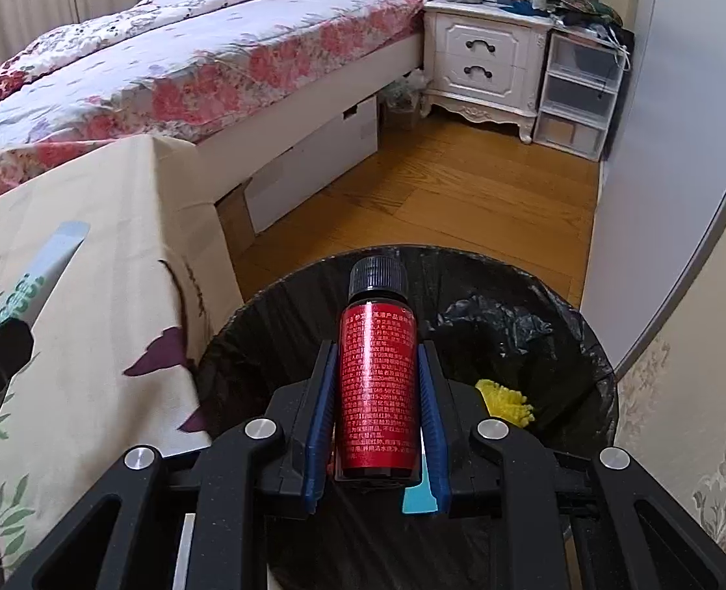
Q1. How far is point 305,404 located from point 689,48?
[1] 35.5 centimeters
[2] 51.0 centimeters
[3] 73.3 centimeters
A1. 3

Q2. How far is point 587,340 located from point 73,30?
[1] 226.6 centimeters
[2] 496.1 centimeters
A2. 1

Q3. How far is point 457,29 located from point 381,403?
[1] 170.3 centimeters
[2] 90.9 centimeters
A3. 1

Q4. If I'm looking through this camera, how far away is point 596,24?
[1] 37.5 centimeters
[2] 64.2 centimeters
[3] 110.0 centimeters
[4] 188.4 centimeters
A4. 3

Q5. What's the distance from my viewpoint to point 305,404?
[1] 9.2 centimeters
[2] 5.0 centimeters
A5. 1

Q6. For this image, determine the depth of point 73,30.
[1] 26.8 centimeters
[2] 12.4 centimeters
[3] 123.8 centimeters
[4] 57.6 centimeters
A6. 3

